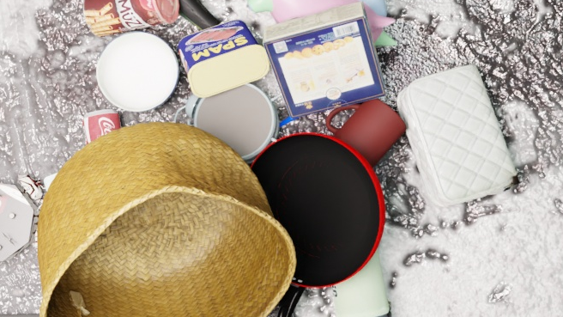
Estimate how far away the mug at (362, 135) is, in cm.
115.6
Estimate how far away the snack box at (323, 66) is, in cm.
111.1
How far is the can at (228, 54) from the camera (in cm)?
113.9
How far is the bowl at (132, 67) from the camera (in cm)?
115.1
